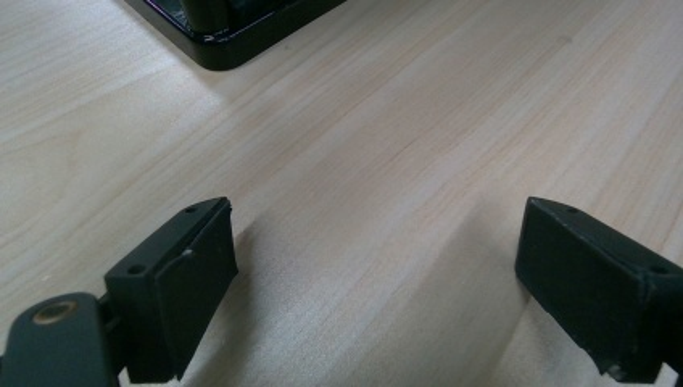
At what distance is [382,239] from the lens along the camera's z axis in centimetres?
10.6

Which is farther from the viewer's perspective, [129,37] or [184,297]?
[129,37]

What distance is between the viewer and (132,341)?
0.200ft

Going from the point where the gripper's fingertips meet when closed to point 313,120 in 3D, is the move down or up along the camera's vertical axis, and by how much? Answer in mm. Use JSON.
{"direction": "up", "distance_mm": 34}

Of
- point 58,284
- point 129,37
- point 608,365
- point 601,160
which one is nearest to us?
point 608,365

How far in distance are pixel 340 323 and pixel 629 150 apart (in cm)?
11.7

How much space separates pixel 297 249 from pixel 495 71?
106 millimetres

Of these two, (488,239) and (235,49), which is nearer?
(488,239)

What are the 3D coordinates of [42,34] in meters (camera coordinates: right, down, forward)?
(-0.128, -0.068, 0.148)

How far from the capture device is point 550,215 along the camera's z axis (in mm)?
77

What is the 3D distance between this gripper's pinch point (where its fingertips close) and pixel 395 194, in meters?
0.011

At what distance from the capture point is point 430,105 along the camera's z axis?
0.431ft

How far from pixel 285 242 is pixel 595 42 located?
15.5cm

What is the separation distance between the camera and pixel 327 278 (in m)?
0.101

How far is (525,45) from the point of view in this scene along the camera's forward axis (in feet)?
0.485

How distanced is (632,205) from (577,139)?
28 mm

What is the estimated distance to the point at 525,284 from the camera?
9.7 cm

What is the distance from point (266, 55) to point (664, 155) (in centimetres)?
15.2

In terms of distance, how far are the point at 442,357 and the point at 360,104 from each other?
8.9 centimetres

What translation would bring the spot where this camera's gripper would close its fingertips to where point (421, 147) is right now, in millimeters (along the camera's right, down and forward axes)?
(18, -24, 9)

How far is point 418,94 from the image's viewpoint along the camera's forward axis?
134mm

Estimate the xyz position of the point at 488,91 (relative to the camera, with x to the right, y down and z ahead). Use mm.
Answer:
(57, -40, 135)

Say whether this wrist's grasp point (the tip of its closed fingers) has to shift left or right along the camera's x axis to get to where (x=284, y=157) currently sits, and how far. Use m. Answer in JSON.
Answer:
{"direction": "left", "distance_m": 0.029}

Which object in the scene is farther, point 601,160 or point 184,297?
point 601,160

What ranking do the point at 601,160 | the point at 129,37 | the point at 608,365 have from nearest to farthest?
the point at 608,365, the point at 601,160, the point at 129,37

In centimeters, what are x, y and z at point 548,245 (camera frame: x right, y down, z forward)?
(4.6, 1.2, 7.8)

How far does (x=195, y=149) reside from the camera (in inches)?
4.77
